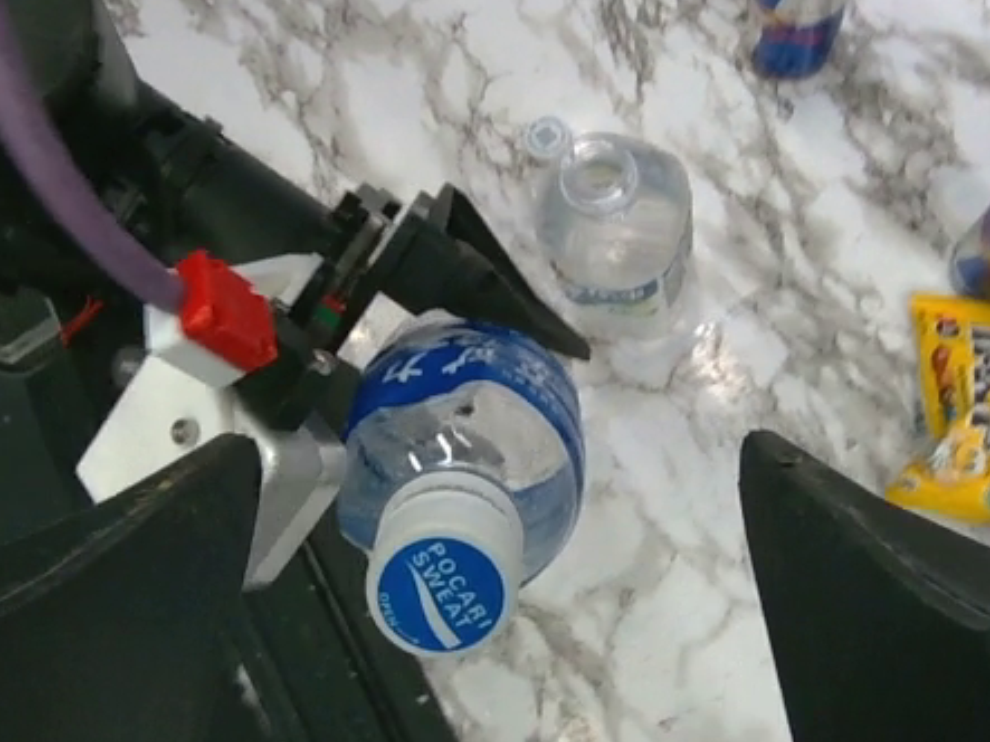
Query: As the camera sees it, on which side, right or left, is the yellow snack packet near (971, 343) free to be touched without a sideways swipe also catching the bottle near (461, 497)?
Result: right
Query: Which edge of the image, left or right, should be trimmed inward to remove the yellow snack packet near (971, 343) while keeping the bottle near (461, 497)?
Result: right
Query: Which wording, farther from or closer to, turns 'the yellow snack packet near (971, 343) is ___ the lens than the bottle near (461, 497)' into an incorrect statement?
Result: closer to
